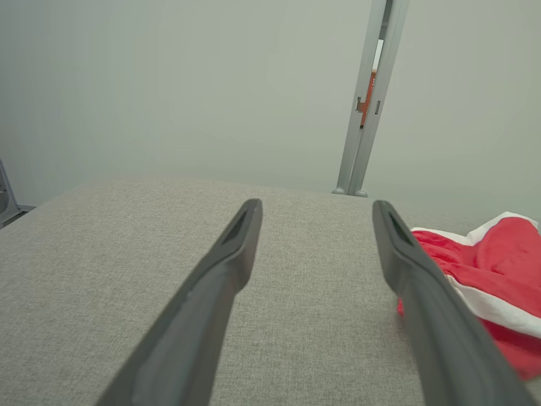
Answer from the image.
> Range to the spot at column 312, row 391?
19.7 cm.
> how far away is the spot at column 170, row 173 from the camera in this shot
83.0 cm.
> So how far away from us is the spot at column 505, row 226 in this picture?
32.6 cm.
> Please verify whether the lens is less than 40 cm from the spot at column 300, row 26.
No.
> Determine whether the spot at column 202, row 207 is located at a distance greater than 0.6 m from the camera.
No.
